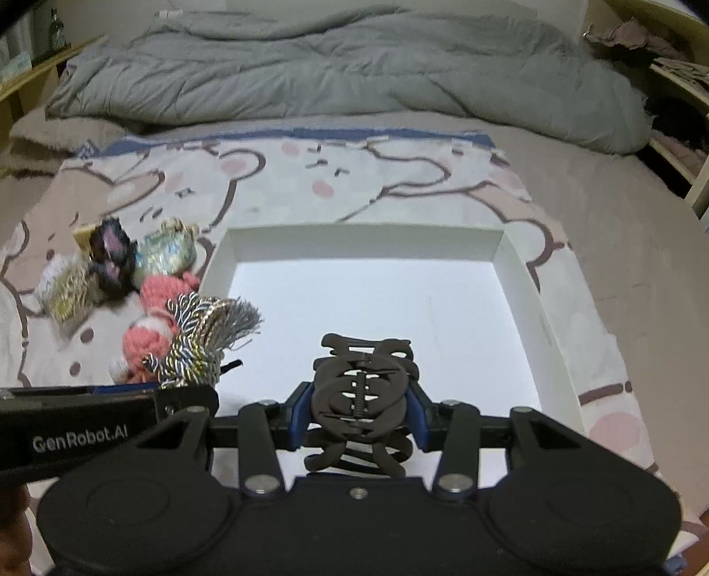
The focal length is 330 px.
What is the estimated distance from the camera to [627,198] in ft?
1.81

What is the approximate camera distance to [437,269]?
14.47 inches

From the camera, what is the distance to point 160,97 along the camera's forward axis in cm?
55.3

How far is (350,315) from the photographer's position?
32.5 centimetres

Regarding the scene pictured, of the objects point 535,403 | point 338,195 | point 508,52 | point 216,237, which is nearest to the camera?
point 535,403

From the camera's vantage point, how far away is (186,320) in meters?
0.16

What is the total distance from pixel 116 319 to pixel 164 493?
1.155ft

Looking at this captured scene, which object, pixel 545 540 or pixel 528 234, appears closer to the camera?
pixel 545 540

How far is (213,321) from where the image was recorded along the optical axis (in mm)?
163

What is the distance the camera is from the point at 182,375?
14.8 centimetres

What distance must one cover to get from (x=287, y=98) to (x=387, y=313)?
0.61 metres

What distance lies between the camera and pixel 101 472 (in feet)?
0.15

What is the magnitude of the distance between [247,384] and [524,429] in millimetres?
248

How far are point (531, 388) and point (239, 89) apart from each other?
0.80 meters

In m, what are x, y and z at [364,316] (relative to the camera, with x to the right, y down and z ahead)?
(0.002, 0.008, 0.325)

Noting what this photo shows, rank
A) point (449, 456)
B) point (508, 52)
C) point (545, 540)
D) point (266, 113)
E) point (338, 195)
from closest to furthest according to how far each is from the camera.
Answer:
point (545, 540), point (449, 456), point (338, 195), point (266, 113), point (508, 52)

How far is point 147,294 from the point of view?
277 millimetres

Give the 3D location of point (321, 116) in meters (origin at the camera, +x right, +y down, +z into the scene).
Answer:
(-0.090, -0.434, 0.655)

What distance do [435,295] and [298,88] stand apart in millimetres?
612

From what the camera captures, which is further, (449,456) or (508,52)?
(508,52)

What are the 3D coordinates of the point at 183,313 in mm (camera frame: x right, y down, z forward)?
(-98, 3, 164)

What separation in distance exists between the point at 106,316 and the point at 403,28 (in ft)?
3.42
